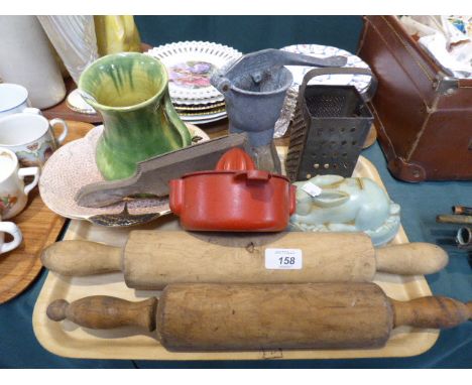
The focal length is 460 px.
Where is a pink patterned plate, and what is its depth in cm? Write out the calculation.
Location: (86, 172)
Opposite edges: (41, 174), (168, 207)
Size in the image = √((168 − 41)² + (207 − 174)²) = 131 px
True size ≈ 15.7 cm
Depth = focal length × true size / size in the image = 460 × 15.7 / 131 = 55.1 cm
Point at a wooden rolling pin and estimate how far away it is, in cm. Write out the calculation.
Location: (241, 257)
Opposite edges: (41, 257), (447, 257)
Size in the image = 447 − 41 = 406 px
True size ≈ 42.6 cm
Depth = focal length × true size / size in the image = 460 × 42.6 / 406 = 48.3 cm
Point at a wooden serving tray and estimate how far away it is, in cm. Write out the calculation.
Location: (154, 351)
Opposite edges: (36, 308), (430, 293)
Size in the image = √((430 − 36)² + (308 − 293)²) = 394 px
True size ≈ 41.4 cm
Depth = focal length × true size / size in the image = 460 × 41.4 / 394 = 48.3 cm
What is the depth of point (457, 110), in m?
0.575
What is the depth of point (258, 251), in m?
0.480
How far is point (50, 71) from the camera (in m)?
0.695
